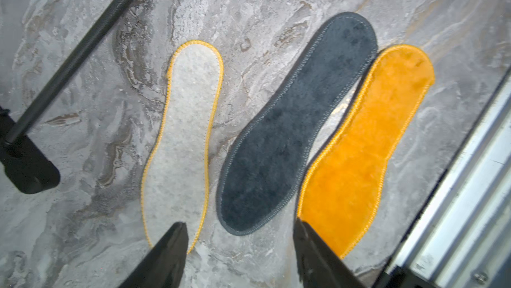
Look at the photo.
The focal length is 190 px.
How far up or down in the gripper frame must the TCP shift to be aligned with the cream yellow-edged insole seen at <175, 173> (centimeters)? The up/down move of the end effector in its own frame that lines it up with the cream yellow-edged insole seen at <175, 173> is 6.1 centimeters down.
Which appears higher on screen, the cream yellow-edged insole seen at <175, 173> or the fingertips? The cream yellow-edged insole seen at <175, 173> is higher in the image.
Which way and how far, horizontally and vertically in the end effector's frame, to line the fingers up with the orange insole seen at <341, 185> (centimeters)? Aligning the claw with the orange insole seen at <341, 185> in the gripper's own frame takes 10.8 centimeters to the right and 5.7 centimeters down.
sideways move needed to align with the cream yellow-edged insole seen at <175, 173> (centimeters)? I'd say 7.9 centimeters to the left.
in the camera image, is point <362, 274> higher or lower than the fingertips Point <362, 274> is lower in the camera image.
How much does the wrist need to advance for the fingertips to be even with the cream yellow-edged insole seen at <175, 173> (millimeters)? 115 millimeters.
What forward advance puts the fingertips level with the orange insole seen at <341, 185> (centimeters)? The orange insole seen at <341, 185> is 9.2 centimeters ahead.
